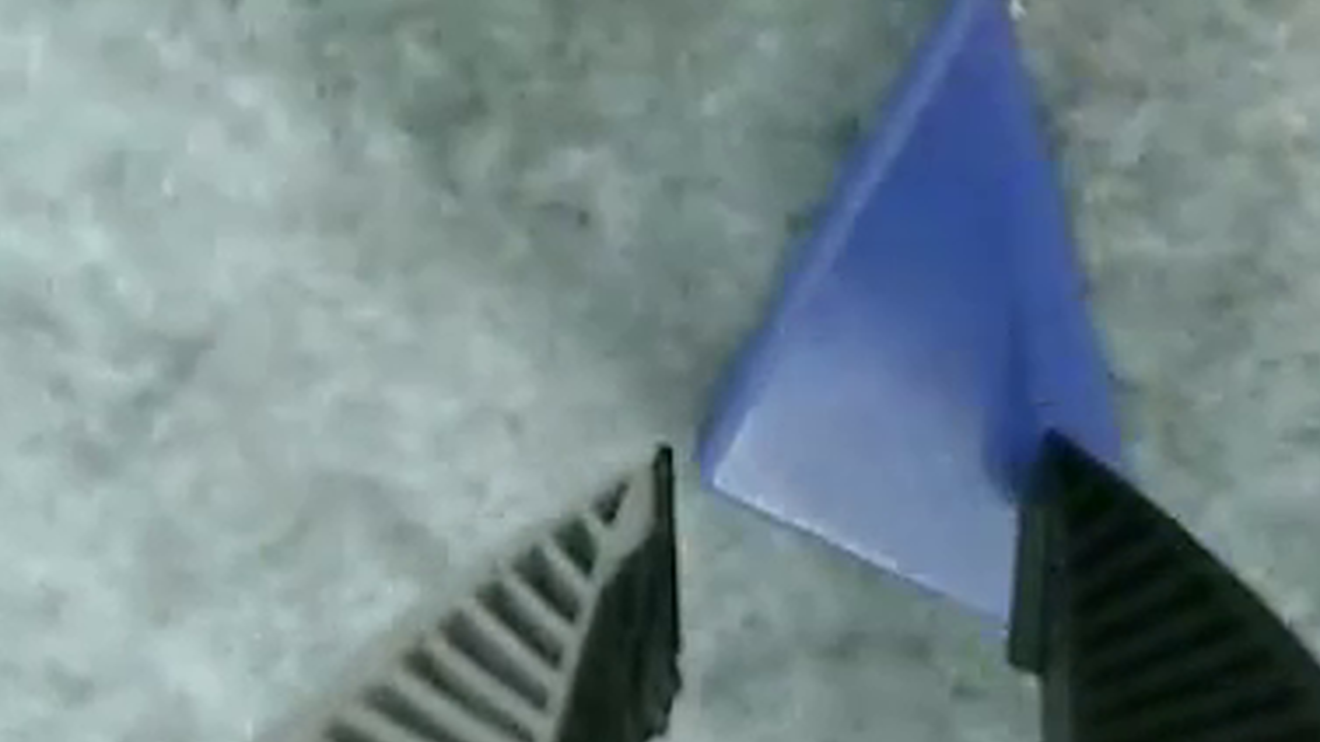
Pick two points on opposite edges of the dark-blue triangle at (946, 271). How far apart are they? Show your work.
Physical span: about 2.4 cm
Endpoints: (821, 206), (1100, 353)
Span in pixels = sqrt((1100 - 821)^2 + (353 - 206)^2) = 315 px
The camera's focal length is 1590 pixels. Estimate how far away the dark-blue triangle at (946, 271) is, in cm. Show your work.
Depth = focal length * physical span / span in pixels = 1590 * 2.4 / 315 = 12.1 cm
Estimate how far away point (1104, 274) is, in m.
0.122
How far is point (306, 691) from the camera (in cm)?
13.9
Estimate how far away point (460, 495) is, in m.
0.130
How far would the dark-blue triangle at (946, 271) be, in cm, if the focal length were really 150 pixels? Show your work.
Depth = focal length * physical span / span in pixels = 150 * 2.4 / 315 = 1.1 cm
